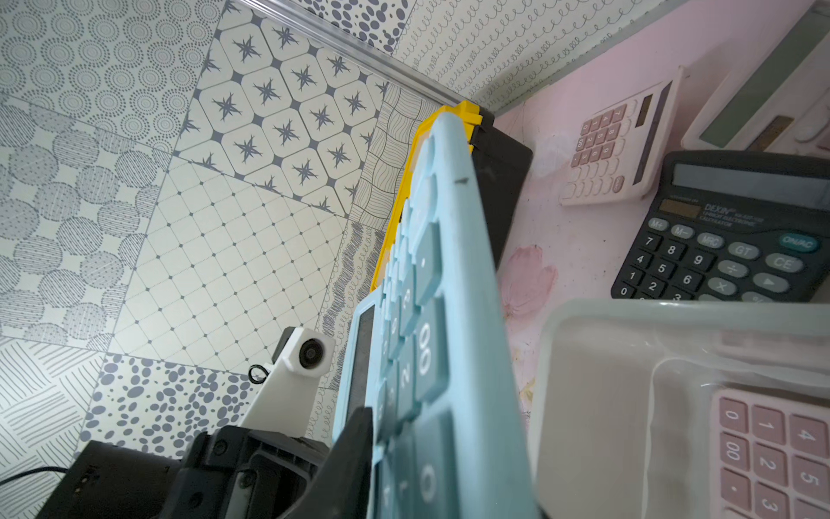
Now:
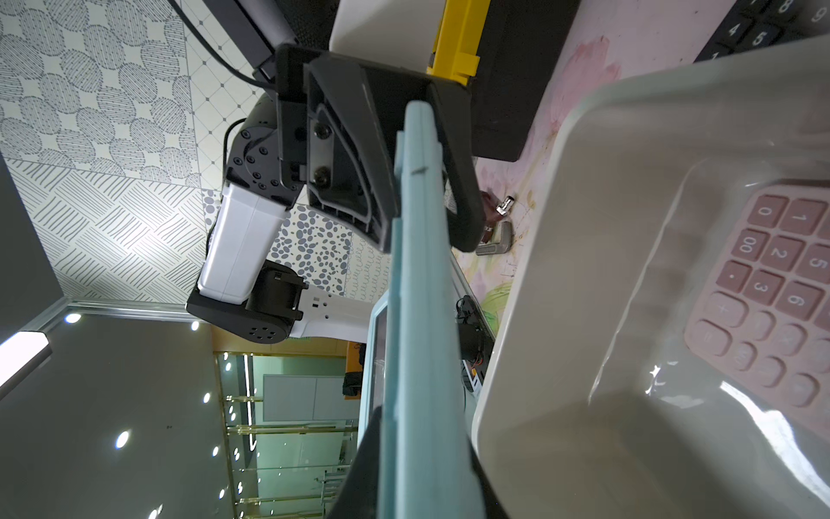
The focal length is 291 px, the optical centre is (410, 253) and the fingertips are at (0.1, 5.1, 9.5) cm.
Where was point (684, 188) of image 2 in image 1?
[653, 386]
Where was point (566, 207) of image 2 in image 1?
[562, 408]
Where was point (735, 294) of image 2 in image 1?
[748, 512]
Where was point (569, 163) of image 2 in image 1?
[558, 364]
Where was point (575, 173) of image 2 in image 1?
[564, 374]
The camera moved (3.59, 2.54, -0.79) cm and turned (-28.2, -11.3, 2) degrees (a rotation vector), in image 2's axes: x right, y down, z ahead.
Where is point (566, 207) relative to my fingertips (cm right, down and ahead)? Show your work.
Same point in image 1: (562, 408)
Lens distortion: small
Corrected for the turn = (562, 408) rotated by (28.2, 11.3, -2) degrees = (622, 254)
Parallax in x = 622 - 566 = 56 px
Pixels from centre = 622 - 410 = 212 px
Depth = (focal length × move right - pixels from centre × move ahead) / parallax = (291 × 3.59 - 212 × (-0.79)) / 56 = (1044.69 - (-167.48)) / 56 = 1212.17 / 56 = 21.6 cm
Right of the camera ≈ 11.5 cm
Down from the camera ≈ -3.2 cm
From the fingertips = (right, down, depth) - fingertips = (11.5, -3.2, 21.6) - (0.1, 5.1, 9.5) = (11.4, -8.3, 12.1) cm
Between the fingers? no
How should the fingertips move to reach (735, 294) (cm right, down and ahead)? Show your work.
Same point in image 1: (748, 512)
Lens distortion: small, but non-square pixels can throw off triangulation
Estimated depth ≈ 19.8 cm
Right of the camera ≈ 22.2 cm
Down from the camera ≈ 2.6 cm
From the fingertips = (right, down, depth) - fingertips = (22.2, 2.6, 19.8) - (0.1, 5.1, 9.5) = (22.1, -2.5, 10.3) cm
Between the fingers? no
